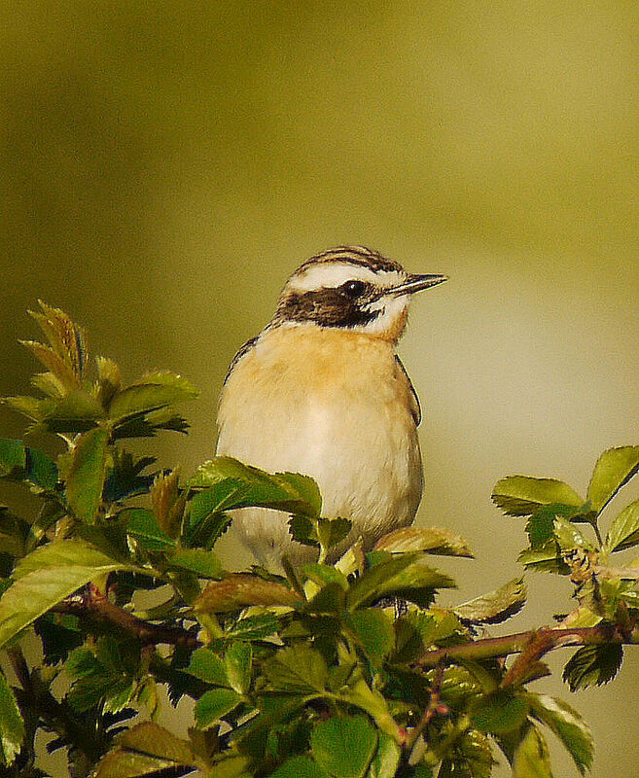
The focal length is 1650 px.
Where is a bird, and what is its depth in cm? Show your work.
Location: (330, 401)
Opposite edges: (306, 561), (350, 246)
Size in the image = √((350 - 306)² + (561 - 246)²) = 318 px
Actual size ≈ 6.8 cm
Depth = focal length × actual size / size in the image = 1650 × 6.8 / 318 = 35.3 cm
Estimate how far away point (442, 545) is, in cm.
21.1
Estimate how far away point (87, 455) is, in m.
0.206
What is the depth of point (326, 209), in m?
0.445
